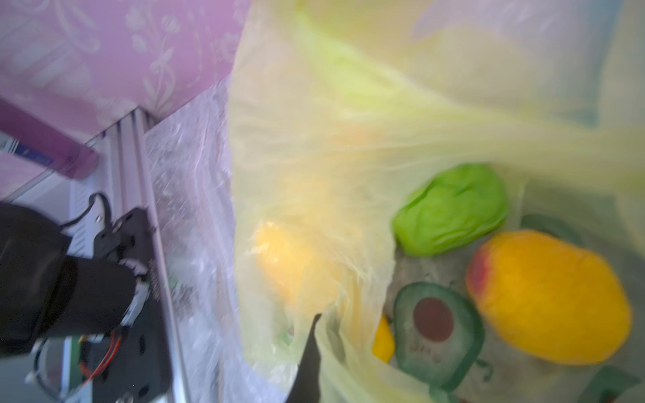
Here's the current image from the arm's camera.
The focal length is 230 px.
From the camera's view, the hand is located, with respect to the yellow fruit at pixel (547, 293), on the left.
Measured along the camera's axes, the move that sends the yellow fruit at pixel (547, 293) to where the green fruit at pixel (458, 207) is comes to 29 millimetres left, 38 millimetres up and 25 millimetres forward.
